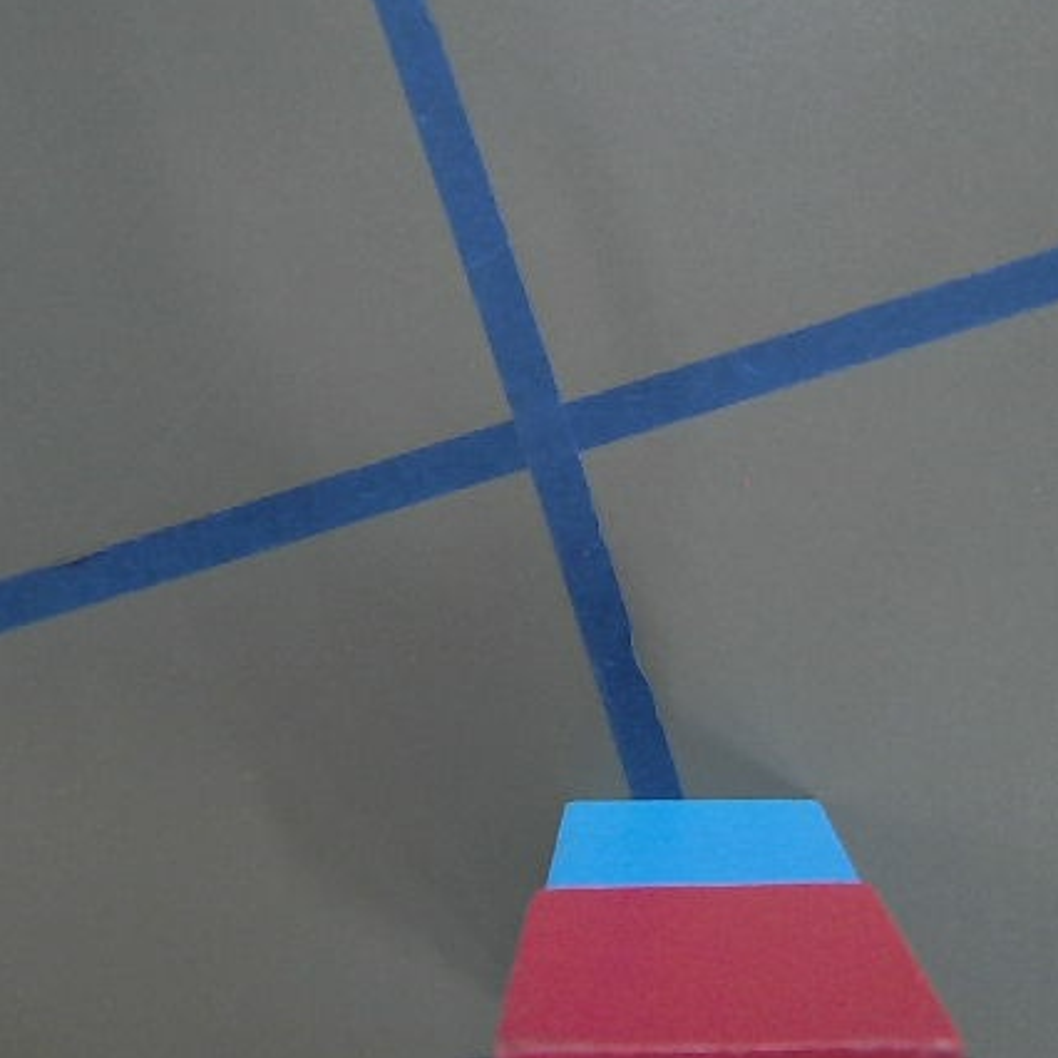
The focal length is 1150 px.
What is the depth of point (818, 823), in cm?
20.5
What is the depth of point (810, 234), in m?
0.223
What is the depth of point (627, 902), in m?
0.161
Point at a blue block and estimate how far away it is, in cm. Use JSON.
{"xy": [614, 845], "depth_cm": 19.2}
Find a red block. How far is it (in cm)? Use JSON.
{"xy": [763, 982], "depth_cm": 13.7}
